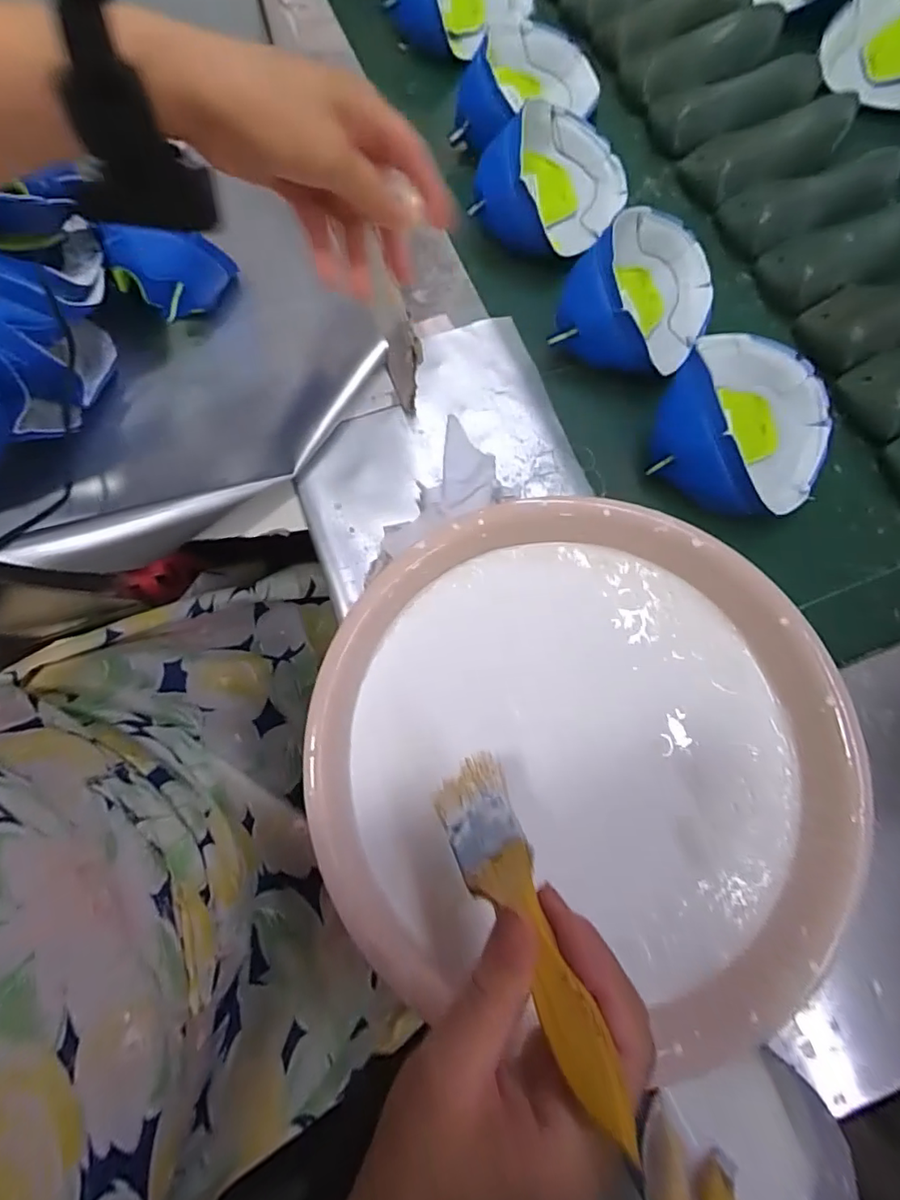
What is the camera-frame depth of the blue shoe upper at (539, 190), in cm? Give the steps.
Edges: (593, 126), (494, 239)
Actual size across the line of sight ~ 16.4 cm
Size in pixels = sqrt((593 - 494)**2 + (239 - 126)**2) = 150 px
Focal length ~ 570 px
Distance from the camera = focal length * actual size / size in pixels = 570 * 16.4 / 150 = 62.3 cm
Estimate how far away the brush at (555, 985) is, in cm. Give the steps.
Edges: (466, 763), (633, 1166)
Actual size across the line of sight ~ 18.1 cm
Size in pixels = sqrt((633 - 466)**2 + (1166 - 763)**2) = 436 px
Distance from the camera = focal length * actual size / size in pixels = 570 * 18.1 / 436 = 23.7 cm
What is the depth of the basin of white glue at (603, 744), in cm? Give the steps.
Edges: (659, 513), (662, 1082)
Actual size across the line of sight ~ 36.4 cm
Size in pixels = sqrt((662 - 659)**2 + (1082 - 513)**2) = 569 px
Distance from the camera = focal length * actual size / size in pixels = 570 * 36.4 / 569 = 36.5 cm
